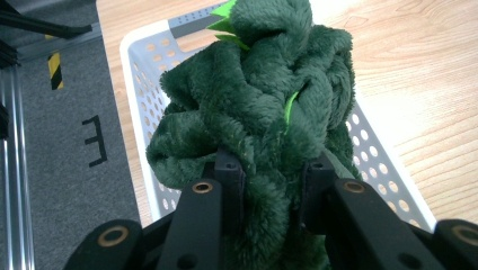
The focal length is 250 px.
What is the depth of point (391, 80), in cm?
26.7
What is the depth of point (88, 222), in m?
0.838
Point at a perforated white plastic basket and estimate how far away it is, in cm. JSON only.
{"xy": [151, 53], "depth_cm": 23.3}
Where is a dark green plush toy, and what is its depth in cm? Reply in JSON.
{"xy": [259, 92], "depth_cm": 7.6}
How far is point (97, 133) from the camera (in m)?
0.938
